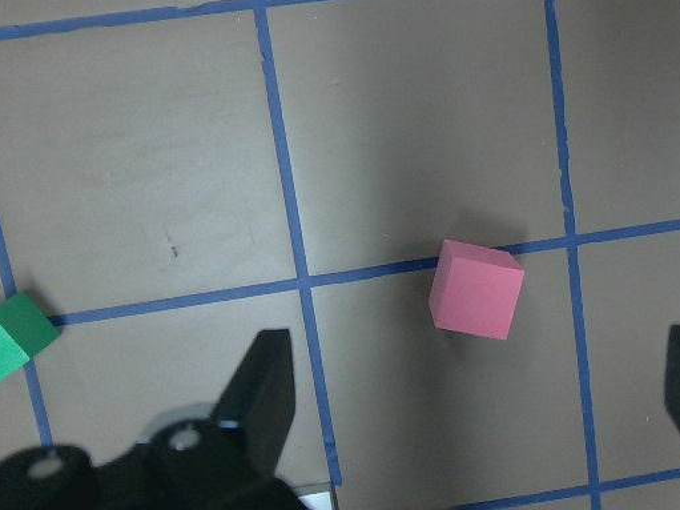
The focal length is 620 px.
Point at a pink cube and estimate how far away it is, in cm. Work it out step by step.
Position in the image: (477, 290)
Edge pixels: (465, 333), (486, 247)
Apparent size = sqrt((486 - 465)^2 + (333 - 247)^2) = 89 px
Physical size: about 7.4 cm
Distance = focal length * physical size / apparent size = 620 * 7.4 / 89 = 51.6 cm
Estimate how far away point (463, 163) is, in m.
0.531
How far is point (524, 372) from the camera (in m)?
0.564
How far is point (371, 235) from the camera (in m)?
0.532
